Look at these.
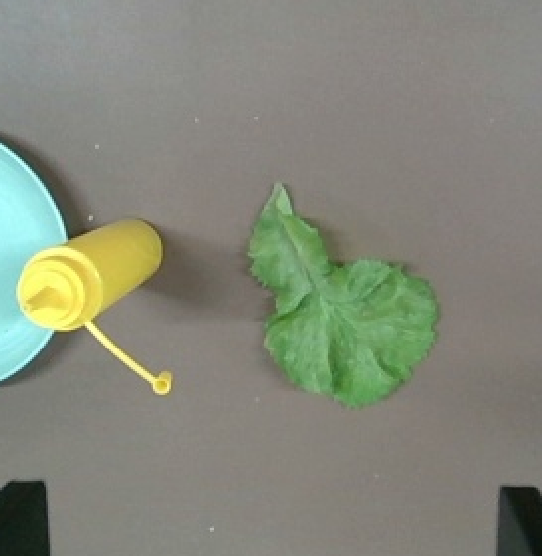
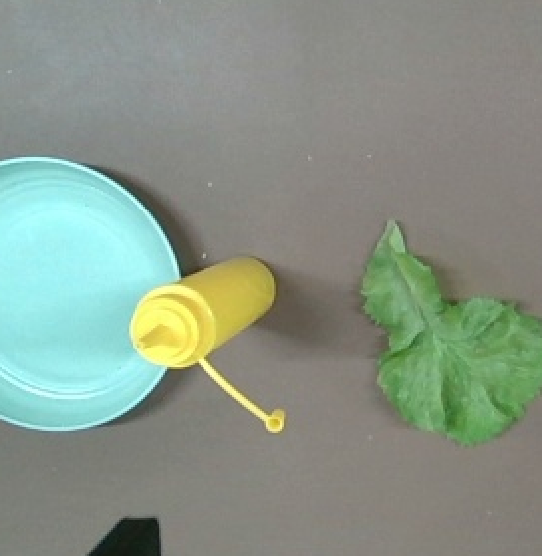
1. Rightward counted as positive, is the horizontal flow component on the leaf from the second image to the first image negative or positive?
Negative
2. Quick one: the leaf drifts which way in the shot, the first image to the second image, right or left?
Right
